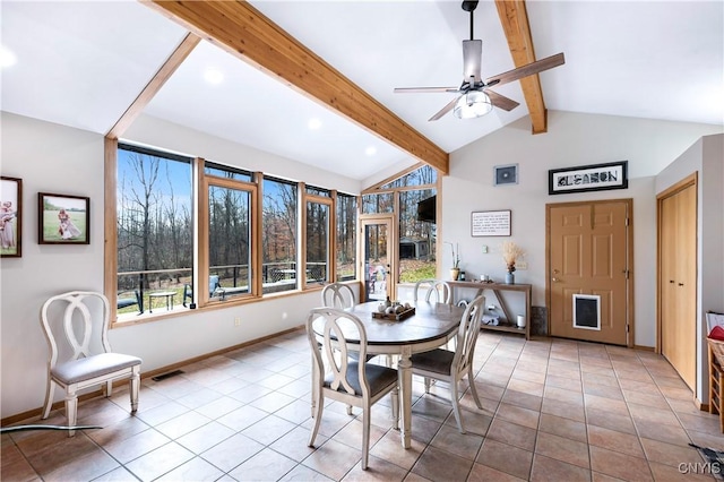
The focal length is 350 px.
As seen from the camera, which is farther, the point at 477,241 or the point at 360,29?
the point at 477,241

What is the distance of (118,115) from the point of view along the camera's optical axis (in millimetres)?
3006

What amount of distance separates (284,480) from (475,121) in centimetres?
486

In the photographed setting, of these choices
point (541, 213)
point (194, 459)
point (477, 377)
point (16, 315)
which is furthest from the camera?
point (541, 213)

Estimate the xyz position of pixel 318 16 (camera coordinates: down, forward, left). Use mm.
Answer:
(-1674, 2611, 325)

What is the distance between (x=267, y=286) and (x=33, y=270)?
8.80 ft

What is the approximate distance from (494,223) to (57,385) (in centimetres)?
545

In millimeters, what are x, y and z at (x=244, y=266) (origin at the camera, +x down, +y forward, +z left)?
(346, 4754, 1589)

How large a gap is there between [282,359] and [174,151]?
263cm

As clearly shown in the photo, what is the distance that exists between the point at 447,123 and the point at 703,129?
2.97 meters

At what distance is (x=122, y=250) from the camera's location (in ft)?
11.7

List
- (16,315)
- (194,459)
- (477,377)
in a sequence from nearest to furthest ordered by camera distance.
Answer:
(194,459) < (16,315) < (477,377)

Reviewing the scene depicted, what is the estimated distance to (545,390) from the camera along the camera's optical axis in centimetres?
327

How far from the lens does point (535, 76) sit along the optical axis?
12.5ft

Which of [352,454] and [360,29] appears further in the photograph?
[360,29]

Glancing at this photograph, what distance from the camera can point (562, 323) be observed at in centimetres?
499

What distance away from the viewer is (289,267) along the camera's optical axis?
554cm

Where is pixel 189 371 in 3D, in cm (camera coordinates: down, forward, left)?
(138, 371, 183)

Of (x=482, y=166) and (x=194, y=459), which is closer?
(x=194, y=459)

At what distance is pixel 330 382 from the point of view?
2430 millimetres

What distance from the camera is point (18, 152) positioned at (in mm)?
2748

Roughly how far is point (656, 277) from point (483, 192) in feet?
8.09

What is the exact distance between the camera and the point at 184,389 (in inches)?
129
